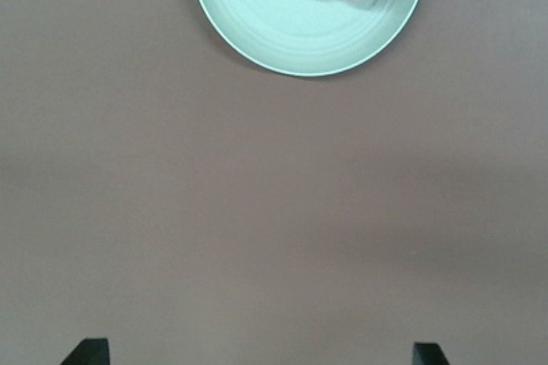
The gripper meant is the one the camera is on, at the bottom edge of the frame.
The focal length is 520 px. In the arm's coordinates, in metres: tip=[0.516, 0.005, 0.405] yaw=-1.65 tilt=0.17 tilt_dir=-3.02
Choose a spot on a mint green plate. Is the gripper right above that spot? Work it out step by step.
Mint green plate: pixel (274, 12)
Where the gripper would land: (272, 118)
Error right in the picture ≈ 0.004 m
Error up in the picture ≈ 0.110 m
Picture right, in the arm's axes = (cos(yaw), sin(yaw)) = (cos(-1.65), sin(-1.65)) = (-0.079, -0.997)
Picture up, in the arm's axes = (-sin(yaw), cos(yaw)) = (0.997, -0.079)
Move = error right · picture right + error up · picture up = 0.004 · (-0.079, -0.997) + 0.110 · (0.997, -0.079) = (0.109, -0.013) m
Target = tip + move = (0.516, 0.005) + (0.109, -0.013) = (0.625, -0.008) m
Length of the move = √(0.109² + (-0.013)²) = 0.110 m
Lined up (within 0.02 m)? 0.110 ≥ 0.02, so no
